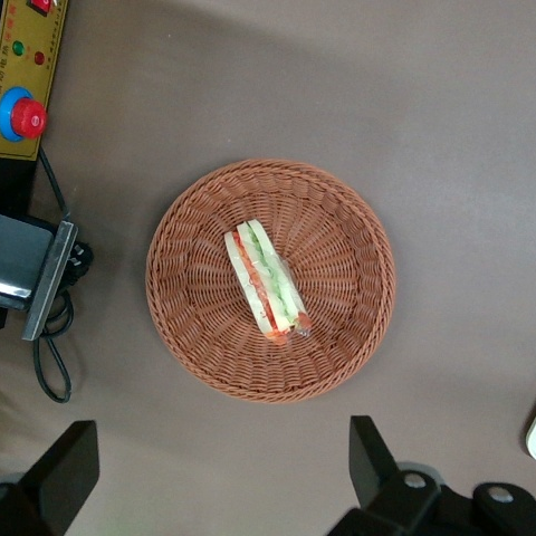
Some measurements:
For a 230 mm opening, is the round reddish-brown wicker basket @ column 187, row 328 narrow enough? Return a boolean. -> False
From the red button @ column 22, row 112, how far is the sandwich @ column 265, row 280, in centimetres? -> 30.9
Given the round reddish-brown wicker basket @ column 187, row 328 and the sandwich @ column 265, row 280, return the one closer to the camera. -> sandwich
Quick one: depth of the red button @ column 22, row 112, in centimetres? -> 45.0
